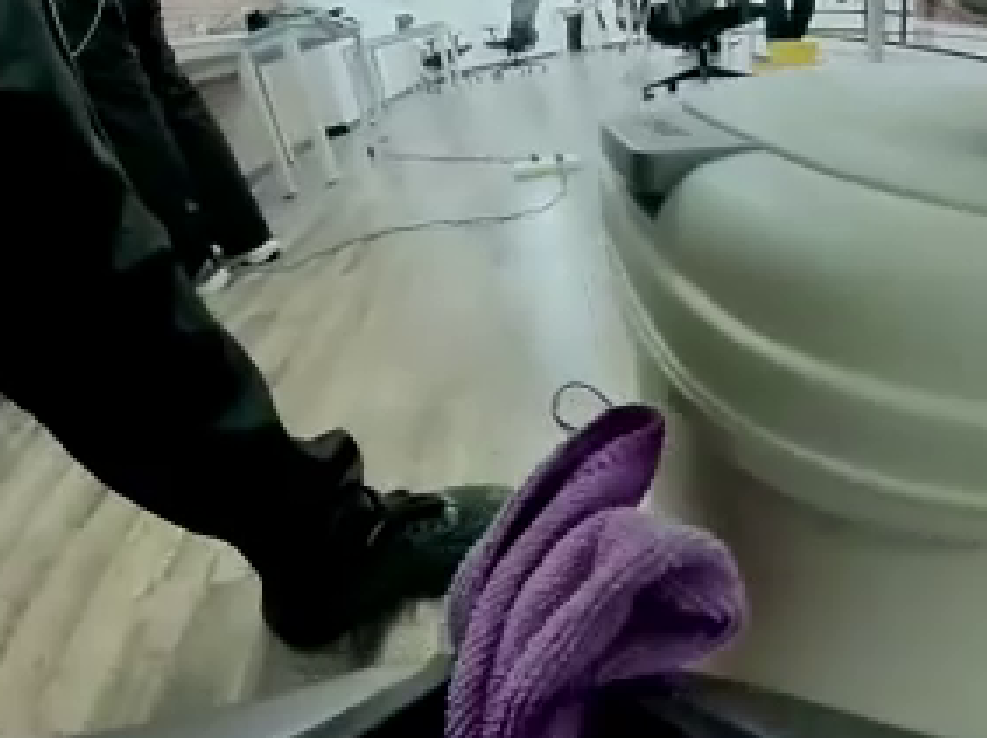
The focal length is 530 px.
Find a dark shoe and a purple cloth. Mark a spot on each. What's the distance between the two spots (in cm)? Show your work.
Dark shoe: pixel (400, 550), depth ~ 49.7 cm
Purple cloth: pixel (579, 596), depth ~ 9.4 cm
Gap across the image ~ 17.0 cm
Depth gap = 49.7 - 9.4 = 40.3 cm
Total distance = sqrt(gap across the image**2 + depth gap**2) = sqrt(17.0**2 + 40.3**2) = 43.7 cm
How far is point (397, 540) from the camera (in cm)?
50.0
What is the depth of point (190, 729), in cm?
6.5
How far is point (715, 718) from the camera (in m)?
0.075
